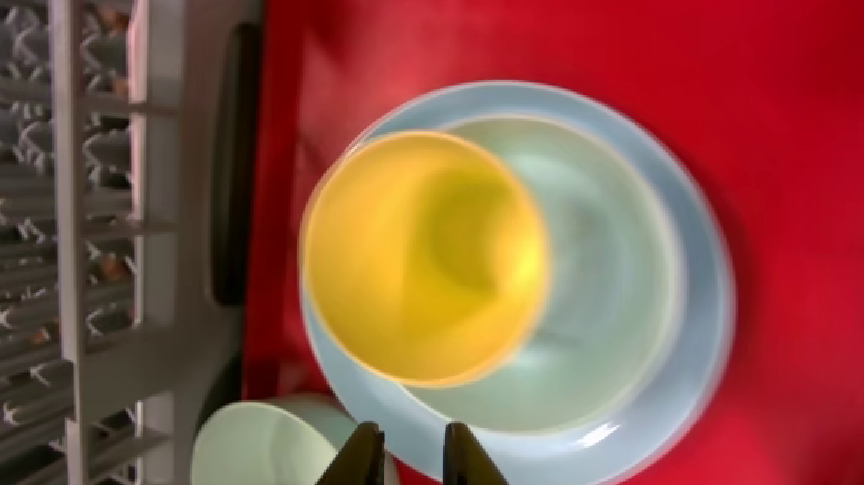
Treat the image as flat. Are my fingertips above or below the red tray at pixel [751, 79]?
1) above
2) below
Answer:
2
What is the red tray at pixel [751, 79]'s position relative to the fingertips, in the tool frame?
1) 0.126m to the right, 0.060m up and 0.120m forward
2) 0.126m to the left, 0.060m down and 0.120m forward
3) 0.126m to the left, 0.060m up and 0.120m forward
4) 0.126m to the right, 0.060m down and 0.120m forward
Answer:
1
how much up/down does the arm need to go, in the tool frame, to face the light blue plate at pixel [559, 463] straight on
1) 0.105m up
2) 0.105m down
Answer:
2
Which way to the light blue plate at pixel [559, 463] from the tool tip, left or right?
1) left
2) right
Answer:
2
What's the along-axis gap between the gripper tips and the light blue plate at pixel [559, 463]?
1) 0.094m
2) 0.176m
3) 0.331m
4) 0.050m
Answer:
1
